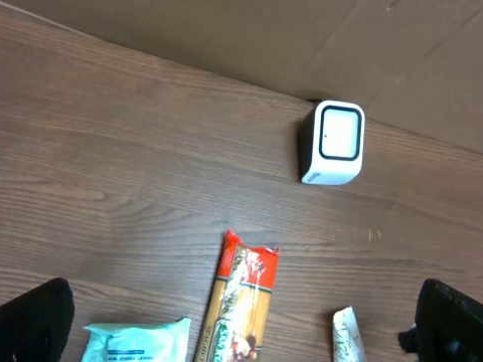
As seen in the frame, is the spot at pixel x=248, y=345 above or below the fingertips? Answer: below
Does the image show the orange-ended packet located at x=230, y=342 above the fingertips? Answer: no
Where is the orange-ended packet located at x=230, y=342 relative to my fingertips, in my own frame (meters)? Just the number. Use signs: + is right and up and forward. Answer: [-0.013, -0.305, 0.221]
